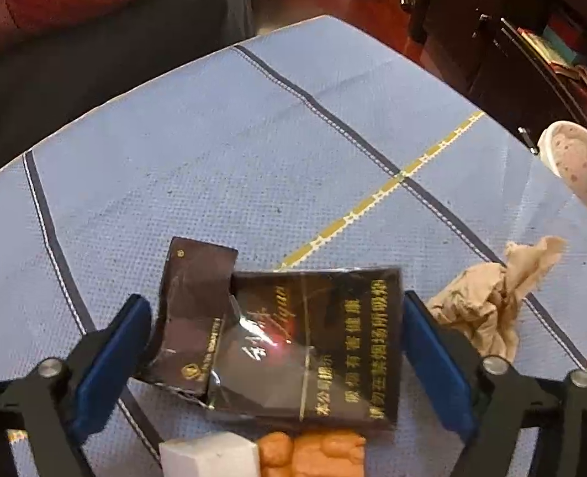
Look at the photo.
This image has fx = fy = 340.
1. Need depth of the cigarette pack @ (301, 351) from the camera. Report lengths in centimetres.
10.4
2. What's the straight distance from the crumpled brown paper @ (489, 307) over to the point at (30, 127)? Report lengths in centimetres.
46.1
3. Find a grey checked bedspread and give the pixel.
grey checked bedspread not visible
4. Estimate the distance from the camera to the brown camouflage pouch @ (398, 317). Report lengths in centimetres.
brown camouflage pouch not found
